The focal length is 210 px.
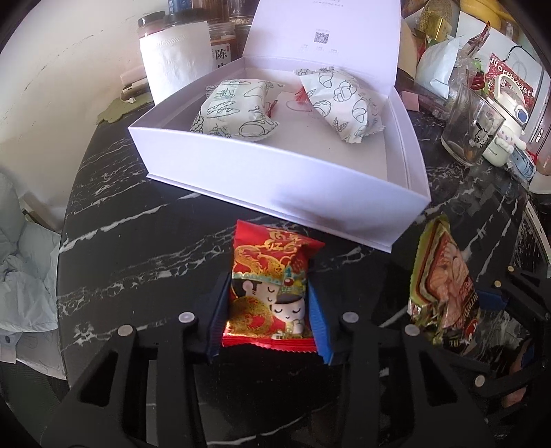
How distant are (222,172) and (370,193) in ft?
0.32

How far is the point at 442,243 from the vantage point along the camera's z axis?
0.314ft

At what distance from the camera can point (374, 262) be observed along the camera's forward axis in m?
0.13

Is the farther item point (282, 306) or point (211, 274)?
point (211, 274)

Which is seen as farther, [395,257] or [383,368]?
[395,257]

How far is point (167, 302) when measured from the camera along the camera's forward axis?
11.8cm

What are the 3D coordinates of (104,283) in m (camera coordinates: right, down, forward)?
(-0.126, 0.048, 0.121)

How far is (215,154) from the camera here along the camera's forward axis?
0.13m

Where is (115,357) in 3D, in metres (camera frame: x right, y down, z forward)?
(-0.057, 0.051, 0.051)

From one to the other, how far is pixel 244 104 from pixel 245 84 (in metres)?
0.04

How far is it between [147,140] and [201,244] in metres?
0.09

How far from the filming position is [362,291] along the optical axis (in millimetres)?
123

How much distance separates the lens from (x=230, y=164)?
0.433 ft

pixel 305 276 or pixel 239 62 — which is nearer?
pixel 305 276

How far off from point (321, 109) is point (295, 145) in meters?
0.05

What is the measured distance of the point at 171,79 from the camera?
19.0 cm

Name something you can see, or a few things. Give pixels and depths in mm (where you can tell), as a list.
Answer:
- paper roll (173, 60): 171 mm
- red snack packet (270, 293): 98 mm
- glass mug (470, 128)
- white figurine (501, 142)
- open white box (275, 172): 125 mm
- sachet (442, 283): 79 mm

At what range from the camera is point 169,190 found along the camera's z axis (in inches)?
6.74
